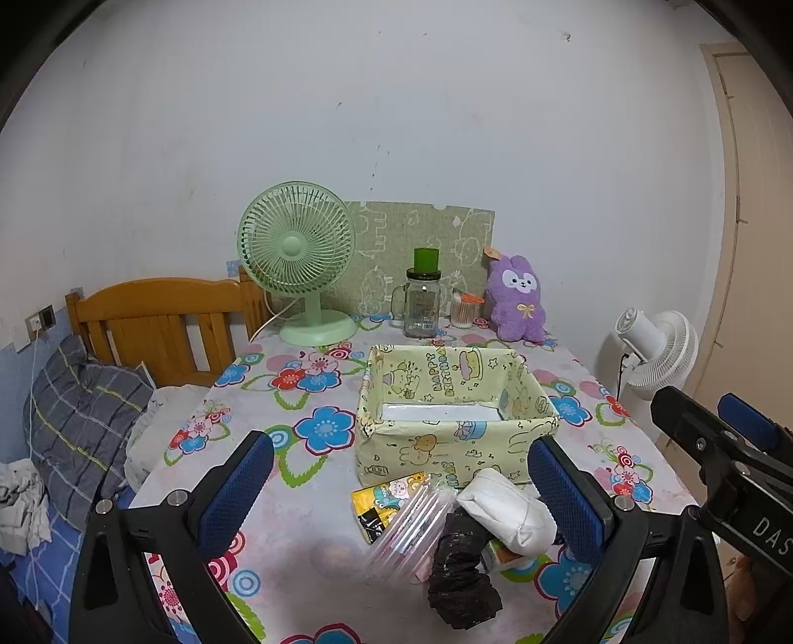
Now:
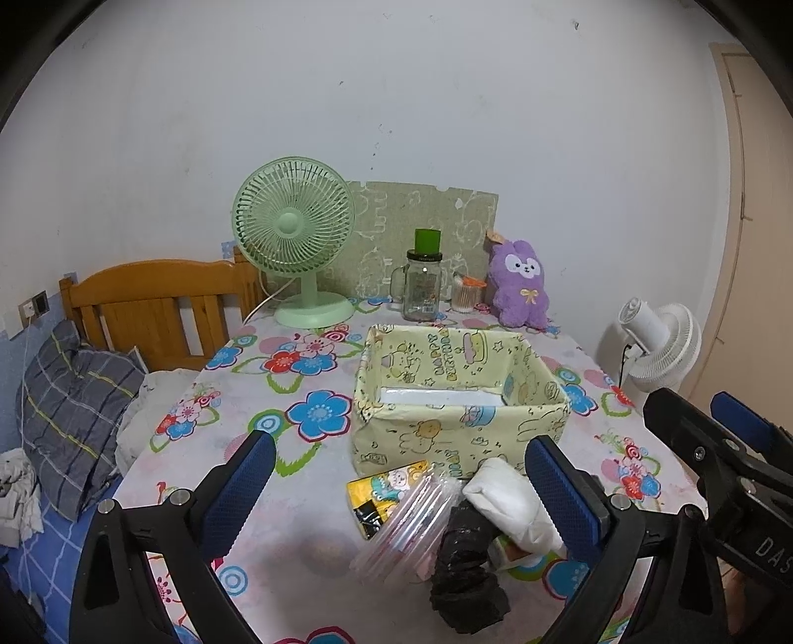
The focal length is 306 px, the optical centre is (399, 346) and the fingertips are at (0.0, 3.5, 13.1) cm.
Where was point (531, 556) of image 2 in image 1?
[523, 558]
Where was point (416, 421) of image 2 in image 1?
[414, 436]
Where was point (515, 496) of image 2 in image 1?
[506, 503]
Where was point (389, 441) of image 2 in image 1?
[390, 454]
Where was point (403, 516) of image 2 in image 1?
[403, 522]
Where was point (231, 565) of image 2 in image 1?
[245, 569]
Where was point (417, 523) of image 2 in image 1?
[415, 528]
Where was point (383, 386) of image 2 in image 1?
[385, 402]
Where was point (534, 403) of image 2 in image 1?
[525, 417]
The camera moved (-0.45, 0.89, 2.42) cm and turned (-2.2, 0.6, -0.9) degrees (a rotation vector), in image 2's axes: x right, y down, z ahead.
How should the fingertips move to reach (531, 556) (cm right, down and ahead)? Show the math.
In image 1: (523, 558)
Lens distortion: too large to triangulate
Depth ≈ 18.6 cm
Right of the camera ≈ 10.6 cm
Down from the camera ≈ 16.9 cm
Offset = (right, down, depth) - fingertips = (10.6, 16.9, 18.6) - (0.0, 3.5, 13.1) = (10.6, 13.4, 5.5) cm
Is that point where the fingertips would close? no
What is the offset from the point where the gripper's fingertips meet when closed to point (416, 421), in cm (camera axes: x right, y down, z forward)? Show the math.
In image 1: (414, 436)
Lens distortion: small
With the camera's turn undone = (414, 436) rotated by (2.2, -0.6, 0.9) degrees = (409, 424)
Disparity in x = 409 - 416 = -7 px, too small to triangulate
Depth ≈ 23.9 cm
Right of the camera ≈ 1.4 cm
Down from the camera ≈ 6.0 cm
Offset = (right, down, depth) - fingertips = (1.4, 6.0, 23.9) - (0.0, 3.5, 13.1) = (1.4, 2.5, 10.8) cm
Is that point where the fingertips would close? no
